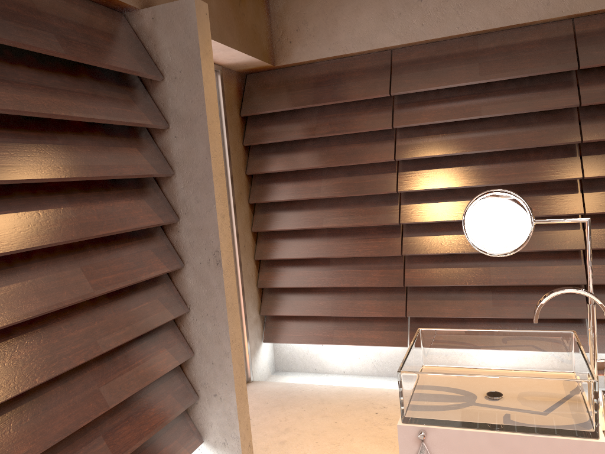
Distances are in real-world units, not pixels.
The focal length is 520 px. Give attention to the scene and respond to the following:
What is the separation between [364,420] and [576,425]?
5.75 ft

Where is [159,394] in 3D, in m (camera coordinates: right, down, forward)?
(-0.56, 0.65, 2.05)

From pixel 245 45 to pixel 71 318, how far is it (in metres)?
1.90

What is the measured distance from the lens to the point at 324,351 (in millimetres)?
3581

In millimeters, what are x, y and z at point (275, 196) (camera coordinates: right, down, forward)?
(-174, -197, 3394)

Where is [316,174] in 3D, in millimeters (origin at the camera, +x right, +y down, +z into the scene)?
(93, -338, 3351)

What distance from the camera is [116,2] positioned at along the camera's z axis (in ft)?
6.54

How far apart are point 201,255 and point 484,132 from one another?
177 cm

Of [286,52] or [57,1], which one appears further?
[286,52]

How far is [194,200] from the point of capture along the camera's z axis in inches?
83.3

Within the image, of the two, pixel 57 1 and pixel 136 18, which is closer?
pixel 57 1

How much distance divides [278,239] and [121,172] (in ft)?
5.70

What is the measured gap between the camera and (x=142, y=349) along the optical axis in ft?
6.48

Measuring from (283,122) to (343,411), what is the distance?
5.87 feet

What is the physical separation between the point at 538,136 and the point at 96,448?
255 centimetres

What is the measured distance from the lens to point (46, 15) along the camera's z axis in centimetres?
165

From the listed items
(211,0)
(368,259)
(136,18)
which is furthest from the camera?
(368,259)

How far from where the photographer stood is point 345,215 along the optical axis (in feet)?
10.7

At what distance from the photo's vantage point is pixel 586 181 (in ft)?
9.29

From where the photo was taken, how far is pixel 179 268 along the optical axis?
2.14m

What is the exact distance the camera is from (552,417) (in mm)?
1098

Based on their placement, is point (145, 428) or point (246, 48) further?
point (246, 48)

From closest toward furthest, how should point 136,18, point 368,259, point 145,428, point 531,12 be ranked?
1. point 145,428
2. point 136,18
3. point 531,12
4. point 368,259
